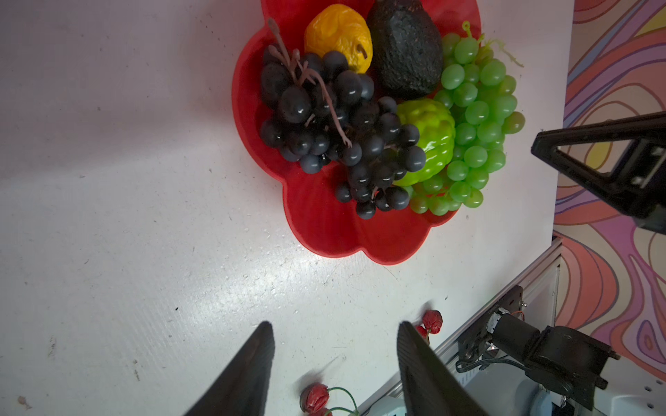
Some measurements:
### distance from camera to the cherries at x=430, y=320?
32.7 centimeters

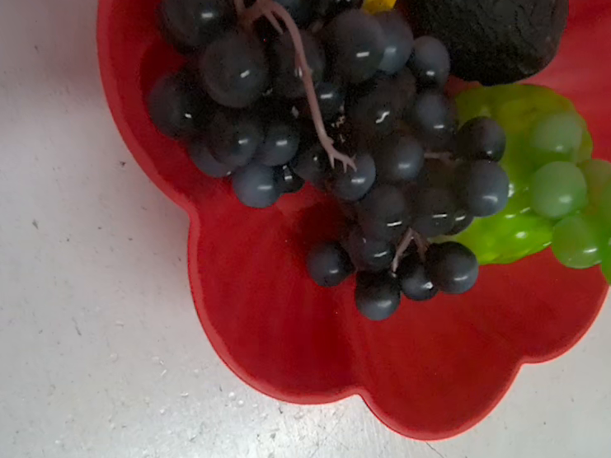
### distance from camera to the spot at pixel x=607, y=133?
27.9 centimeters

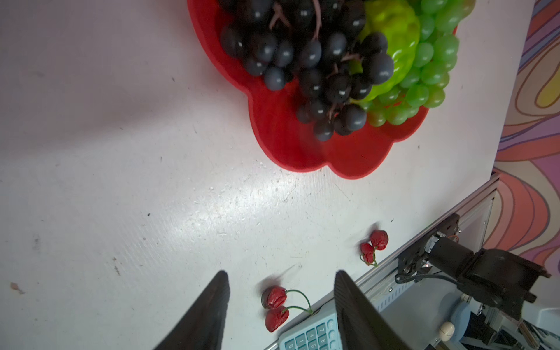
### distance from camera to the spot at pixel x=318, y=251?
27.8 centimeters

